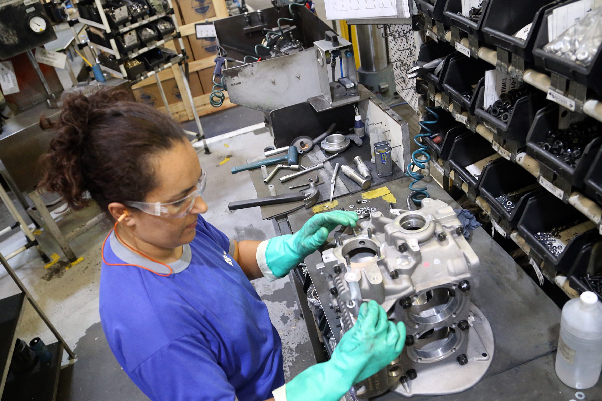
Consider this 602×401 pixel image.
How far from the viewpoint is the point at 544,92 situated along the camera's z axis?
133 centimetres

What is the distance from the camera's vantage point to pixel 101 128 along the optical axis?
0.95 metres

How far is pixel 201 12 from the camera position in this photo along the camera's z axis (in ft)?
14.6

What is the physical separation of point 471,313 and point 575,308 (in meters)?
0.31

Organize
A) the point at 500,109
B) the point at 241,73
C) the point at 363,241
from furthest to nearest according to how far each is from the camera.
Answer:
the point at 241,73
the point at 500,109
the point at 363,241

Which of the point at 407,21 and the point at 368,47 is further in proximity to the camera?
the point at 368,47

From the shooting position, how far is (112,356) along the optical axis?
97.8 inches

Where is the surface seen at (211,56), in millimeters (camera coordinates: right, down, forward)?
(-921, -1494, 4636)

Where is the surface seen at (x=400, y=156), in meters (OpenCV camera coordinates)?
(0.44, -0.19, 1.96)

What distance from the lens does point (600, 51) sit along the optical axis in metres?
0.92

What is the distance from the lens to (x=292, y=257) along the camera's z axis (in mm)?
1502

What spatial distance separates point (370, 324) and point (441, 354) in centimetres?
34

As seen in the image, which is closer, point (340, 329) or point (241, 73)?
point (340, 329)

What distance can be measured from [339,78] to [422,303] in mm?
1403

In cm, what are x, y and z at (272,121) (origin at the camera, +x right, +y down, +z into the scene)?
(-14, -41, 230)

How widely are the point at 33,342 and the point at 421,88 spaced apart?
7.65 feet

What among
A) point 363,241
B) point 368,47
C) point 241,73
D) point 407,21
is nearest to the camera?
point 363,241

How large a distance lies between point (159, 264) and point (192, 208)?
0.53 feet

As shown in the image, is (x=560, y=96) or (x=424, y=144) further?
(x=424, y=144)

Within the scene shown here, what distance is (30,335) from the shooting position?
269cm

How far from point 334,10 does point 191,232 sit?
160 cm

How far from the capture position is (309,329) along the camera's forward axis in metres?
2.02

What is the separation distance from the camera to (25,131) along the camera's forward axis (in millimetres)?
2824
